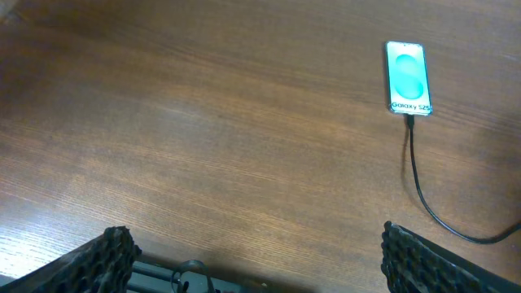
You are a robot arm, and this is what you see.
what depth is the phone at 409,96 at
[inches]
Approx. 17.9 in.

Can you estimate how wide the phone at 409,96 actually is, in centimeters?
Approx. 7.1 cm.

